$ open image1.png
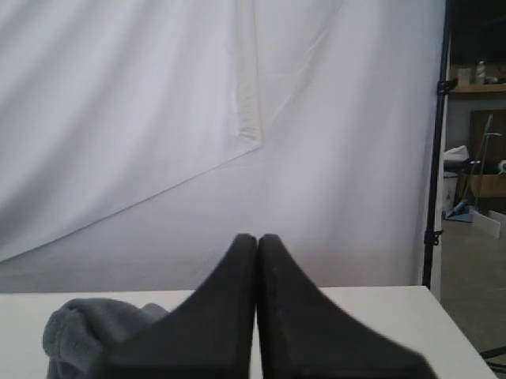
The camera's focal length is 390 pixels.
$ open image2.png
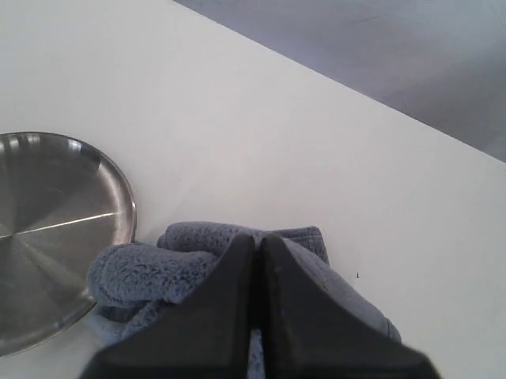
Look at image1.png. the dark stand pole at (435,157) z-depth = 115 cm
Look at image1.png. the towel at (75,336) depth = 42 cm
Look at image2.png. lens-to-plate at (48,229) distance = 45 cm
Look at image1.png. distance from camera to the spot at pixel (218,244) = 123 cm
